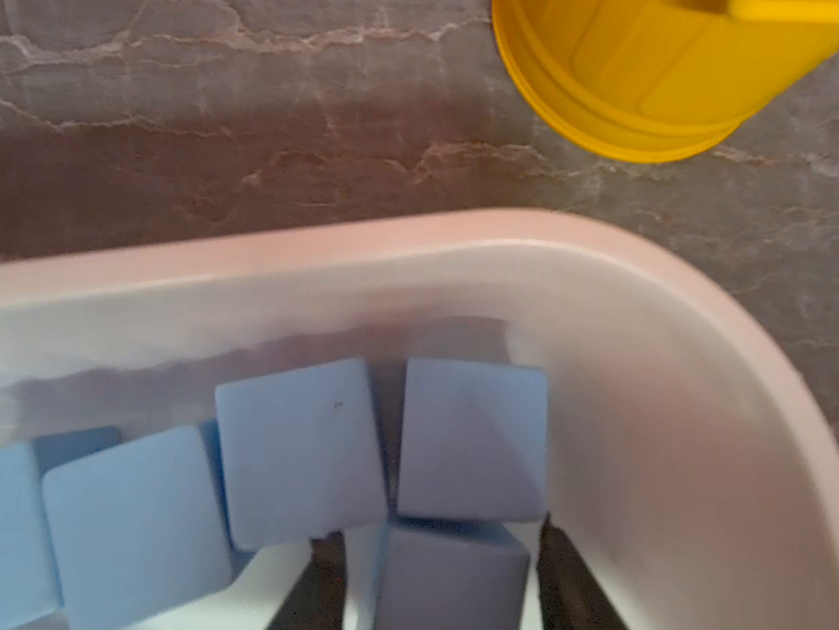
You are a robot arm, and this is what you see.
Left/right offset of the small blue block at (297, 419) with respect to the end effector?
[A] left 2.8 centimeters [B] right 2.8 centimeters
A
Which way, up or down in the wrist camera picture, should the jaws move so they point straight at the small blue block at (297, 419)?
[A] down [B] up
B
What's the approach-axis offset to the small blue block at (297, 419) from the fingertips in centimeters?
1.1 centimeters
